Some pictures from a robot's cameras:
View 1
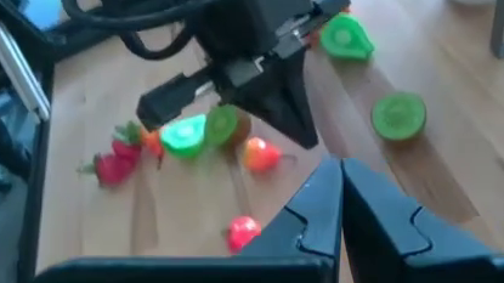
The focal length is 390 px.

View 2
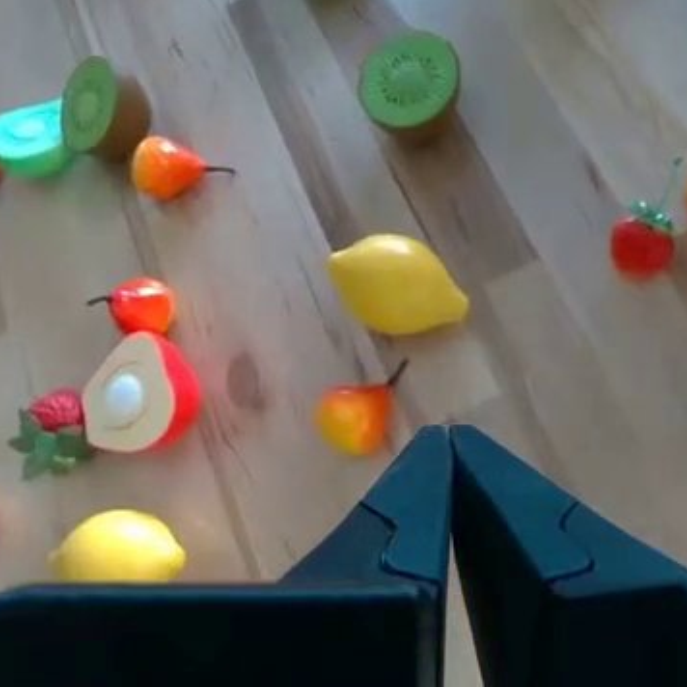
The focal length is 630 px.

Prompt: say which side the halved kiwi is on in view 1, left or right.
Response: right

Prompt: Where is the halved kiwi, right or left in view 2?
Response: left

